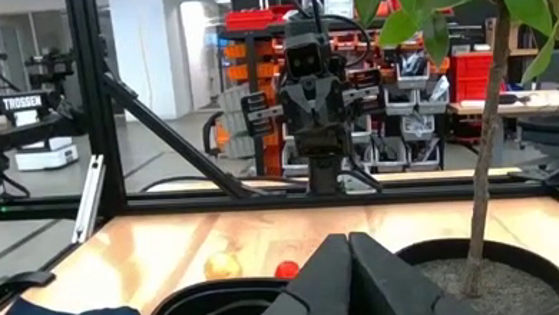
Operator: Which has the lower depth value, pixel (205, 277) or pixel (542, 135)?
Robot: Pixel (205, 277).
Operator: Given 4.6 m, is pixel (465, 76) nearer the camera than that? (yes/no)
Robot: Yes.
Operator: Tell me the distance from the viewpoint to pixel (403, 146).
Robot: 2.27 m.
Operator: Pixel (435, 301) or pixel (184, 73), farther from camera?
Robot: Pixel (184, 73).
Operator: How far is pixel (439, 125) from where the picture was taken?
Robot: 2.26 m.
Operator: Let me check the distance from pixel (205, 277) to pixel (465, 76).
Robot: 2.20 m.
